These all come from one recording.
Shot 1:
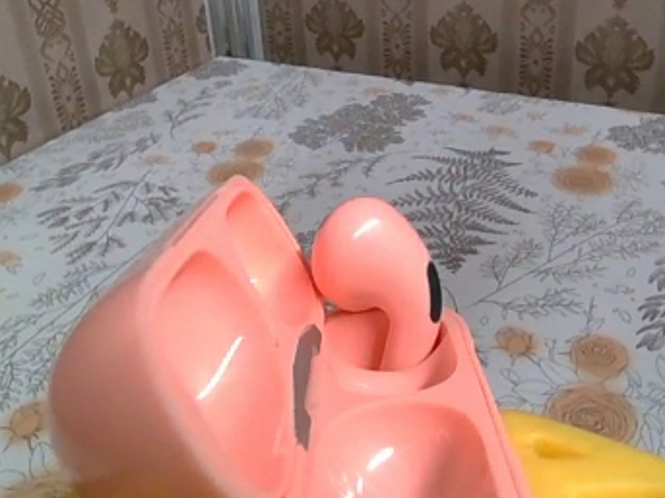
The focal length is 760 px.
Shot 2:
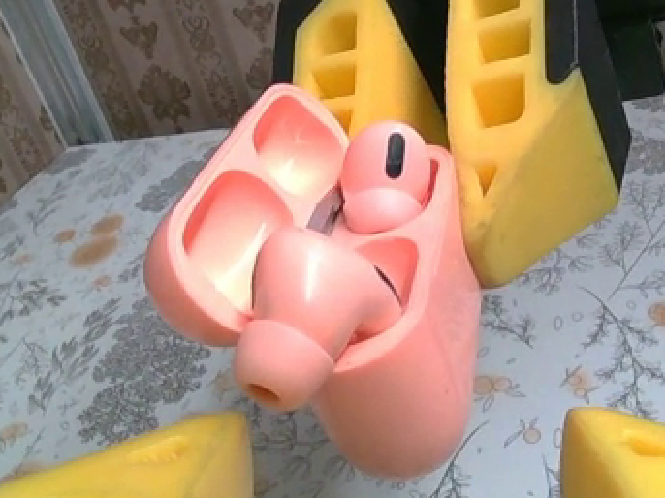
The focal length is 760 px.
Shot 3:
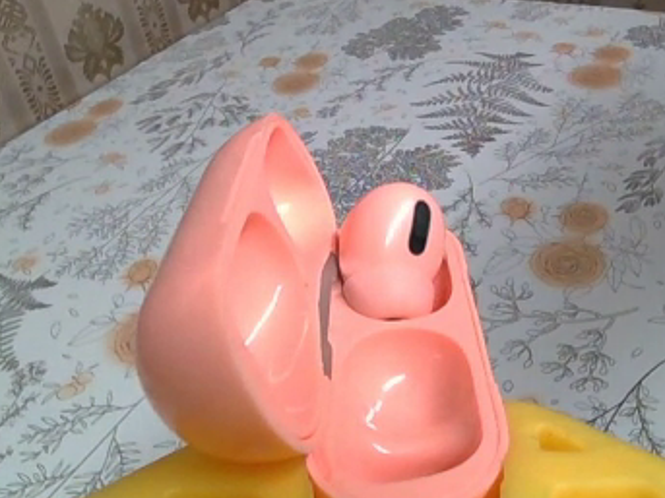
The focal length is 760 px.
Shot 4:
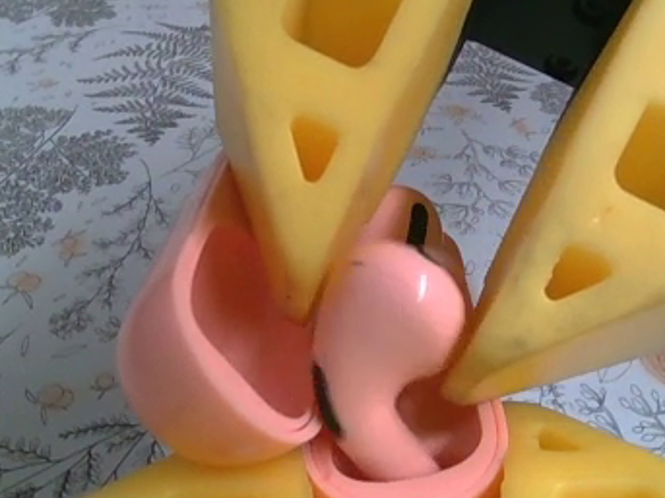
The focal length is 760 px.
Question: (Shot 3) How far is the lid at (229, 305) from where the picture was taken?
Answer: The range from the camera to the lid at (229, 305) is 7.0 centimeters.

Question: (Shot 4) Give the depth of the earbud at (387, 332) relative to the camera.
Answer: The earbud at (387, 332) lies at roughly 7.5 centimeters from the camera.

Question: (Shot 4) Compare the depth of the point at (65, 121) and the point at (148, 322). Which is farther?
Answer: Of the point at (65, 121) and the point at (148, 322), the more remote from the camera is the point at (65, 121).

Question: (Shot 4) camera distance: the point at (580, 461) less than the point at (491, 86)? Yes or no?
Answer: Yes

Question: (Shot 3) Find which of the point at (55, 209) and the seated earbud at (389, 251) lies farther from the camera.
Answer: When the point at (55, 209) and the seated earbud at (389, 251) are compared by camera distance, the farther is the point at (55, 209).

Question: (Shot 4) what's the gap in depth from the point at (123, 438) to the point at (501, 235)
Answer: Taking the point at (123, 438) as the reference, the point at (501, 235) is farther away by 10.0 centimeters.

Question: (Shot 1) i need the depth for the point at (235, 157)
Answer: The point at (235, 157) is at a depth of 55.9 centimeters.

